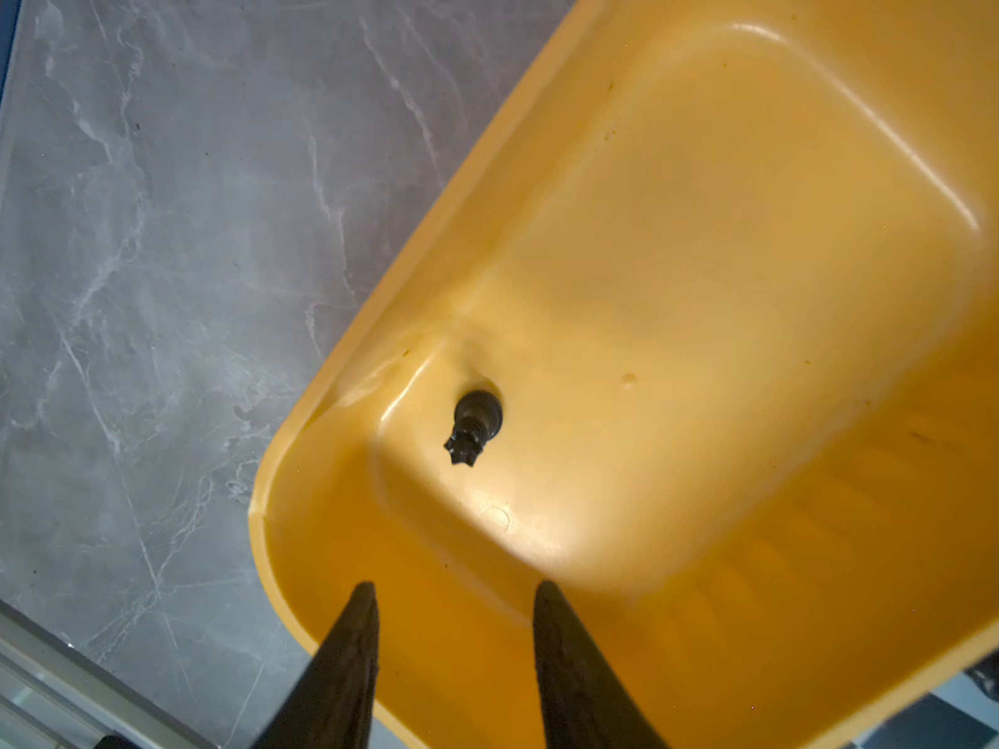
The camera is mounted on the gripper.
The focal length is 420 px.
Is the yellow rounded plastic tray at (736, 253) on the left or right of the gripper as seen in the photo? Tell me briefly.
Right!
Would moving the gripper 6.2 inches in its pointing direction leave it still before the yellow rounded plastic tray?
No.
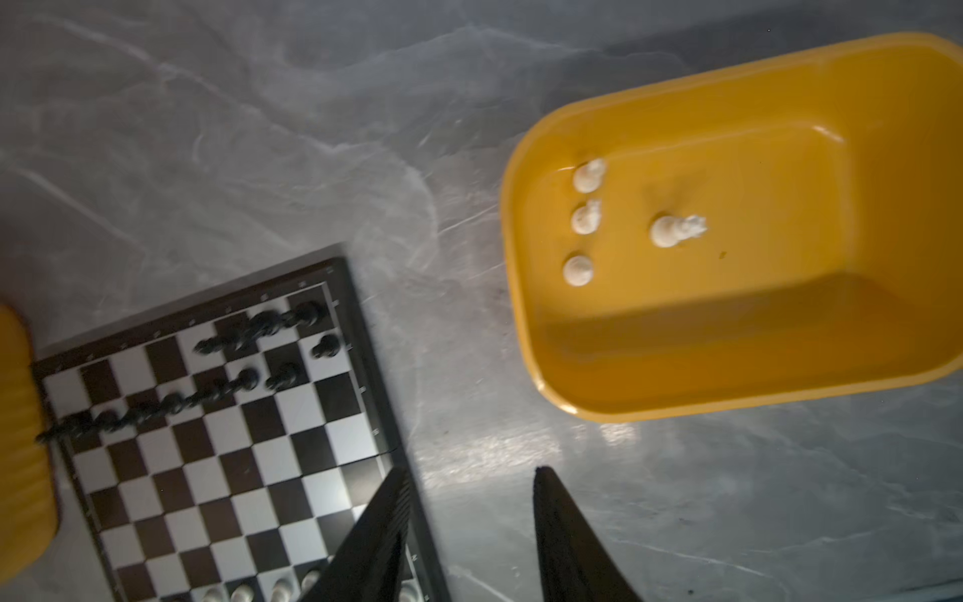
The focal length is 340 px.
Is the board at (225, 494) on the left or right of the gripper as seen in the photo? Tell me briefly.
Left!
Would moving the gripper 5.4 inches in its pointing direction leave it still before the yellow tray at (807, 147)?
Yes.
